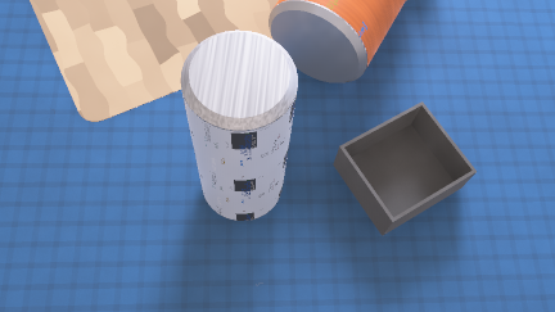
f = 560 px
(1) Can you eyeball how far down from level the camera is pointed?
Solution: 65 deg
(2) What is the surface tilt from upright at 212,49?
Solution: 89 deg
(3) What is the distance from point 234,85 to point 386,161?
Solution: 16.7 cm
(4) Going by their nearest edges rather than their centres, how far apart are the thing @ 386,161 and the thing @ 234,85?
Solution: 3.7 cm
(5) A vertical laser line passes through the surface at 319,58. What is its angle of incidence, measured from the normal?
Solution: 90 deg
